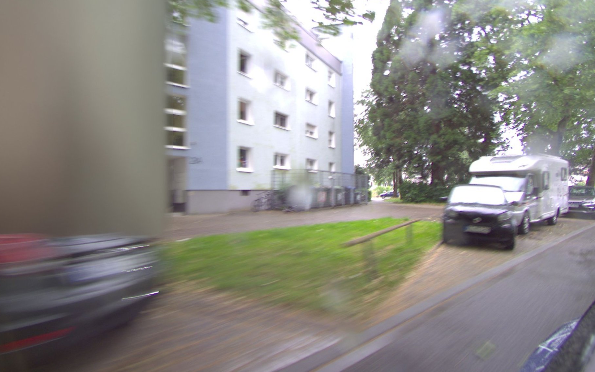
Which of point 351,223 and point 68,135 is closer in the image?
point 351,223

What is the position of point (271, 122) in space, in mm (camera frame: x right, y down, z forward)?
(-1756, -4049, 21324)

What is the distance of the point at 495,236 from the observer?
7.92 metres

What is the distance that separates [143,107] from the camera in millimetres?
13434

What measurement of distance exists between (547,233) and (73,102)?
17.4 meters

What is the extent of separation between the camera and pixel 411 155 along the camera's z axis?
87.1 ft

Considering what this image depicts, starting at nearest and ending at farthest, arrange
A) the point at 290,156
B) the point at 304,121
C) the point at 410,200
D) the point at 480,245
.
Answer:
the point at 480,245 → the point at 290,156 → the point at 304,121 → the point at 410,200

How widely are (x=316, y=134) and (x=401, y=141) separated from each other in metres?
6.92

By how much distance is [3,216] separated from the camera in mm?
2206

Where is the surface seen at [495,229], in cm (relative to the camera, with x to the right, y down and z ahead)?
(473, 101, 789)

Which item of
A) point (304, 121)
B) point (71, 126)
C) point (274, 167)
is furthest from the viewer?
point (304, 121)

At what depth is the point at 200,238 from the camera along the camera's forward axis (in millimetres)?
8115

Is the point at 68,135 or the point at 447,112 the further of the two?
the point at 447,112

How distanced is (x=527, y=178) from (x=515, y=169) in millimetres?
442

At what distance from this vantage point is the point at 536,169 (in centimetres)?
1126

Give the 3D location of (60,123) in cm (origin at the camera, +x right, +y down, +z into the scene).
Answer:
(-925, -235, 1239)

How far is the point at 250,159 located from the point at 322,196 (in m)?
5.01

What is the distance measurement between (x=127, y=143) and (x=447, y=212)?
41.9 feet

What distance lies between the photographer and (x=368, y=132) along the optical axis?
44678mm

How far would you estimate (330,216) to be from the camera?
14.5 metres

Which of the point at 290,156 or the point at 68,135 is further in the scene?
the point at 290,156

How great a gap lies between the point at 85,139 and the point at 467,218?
14.3m

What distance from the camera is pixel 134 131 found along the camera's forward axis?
46.2 ft
